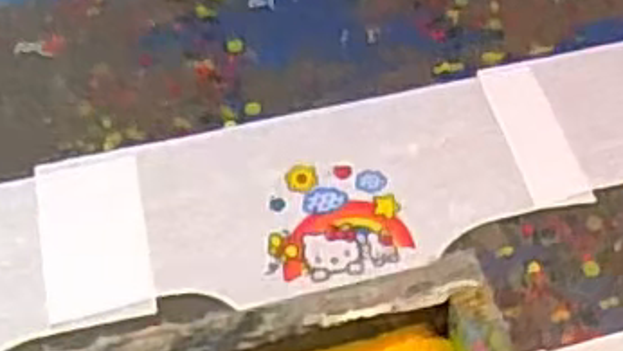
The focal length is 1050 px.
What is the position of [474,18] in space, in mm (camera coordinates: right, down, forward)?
(109, -105, 693)

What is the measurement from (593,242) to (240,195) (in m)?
0.204

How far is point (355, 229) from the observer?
1.972 feet

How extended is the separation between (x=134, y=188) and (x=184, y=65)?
99mm

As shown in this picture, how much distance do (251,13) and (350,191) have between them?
6.42 inches

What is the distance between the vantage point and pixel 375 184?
24.35 inches

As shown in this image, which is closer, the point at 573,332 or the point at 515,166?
the point at 573,332

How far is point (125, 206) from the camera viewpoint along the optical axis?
2.031 feet

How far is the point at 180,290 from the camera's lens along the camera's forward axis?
58.9cm

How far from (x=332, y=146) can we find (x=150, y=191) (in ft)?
0.354

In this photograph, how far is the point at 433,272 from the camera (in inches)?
21.05

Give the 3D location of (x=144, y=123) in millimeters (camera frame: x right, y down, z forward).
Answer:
(-100, -32, 657)

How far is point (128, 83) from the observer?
676mm

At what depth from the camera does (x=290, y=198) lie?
24.25 inches

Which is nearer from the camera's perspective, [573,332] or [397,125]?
[573,332]

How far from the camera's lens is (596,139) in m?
0.628

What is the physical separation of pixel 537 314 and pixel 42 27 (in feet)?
1.233

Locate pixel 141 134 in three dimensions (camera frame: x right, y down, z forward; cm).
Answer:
(-10.1, -2.5, 65.3)

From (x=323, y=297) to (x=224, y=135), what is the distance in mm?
152

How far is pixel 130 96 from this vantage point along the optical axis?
669 millimetres
